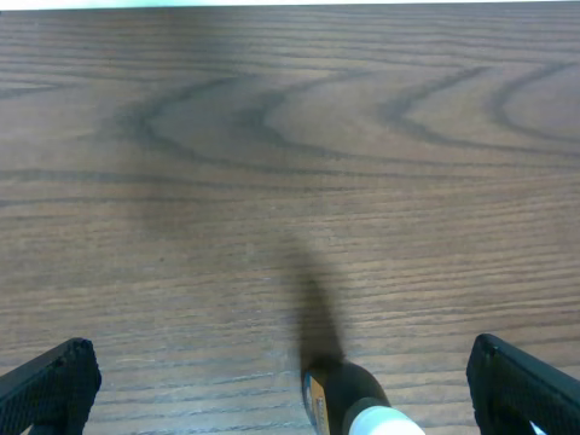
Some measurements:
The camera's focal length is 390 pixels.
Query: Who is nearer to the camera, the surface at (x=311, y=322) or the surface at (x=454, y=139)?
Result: the surface at (x=311, y=322)
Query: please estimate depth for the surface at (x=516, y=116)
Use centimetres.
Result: 33.9 centimeters
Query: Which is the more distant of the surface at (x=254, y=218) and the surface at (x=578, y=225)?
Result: the surface at (x=578, y=225)
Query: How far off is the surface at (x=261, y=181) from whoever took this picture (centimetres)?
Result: 28.8 centimeters
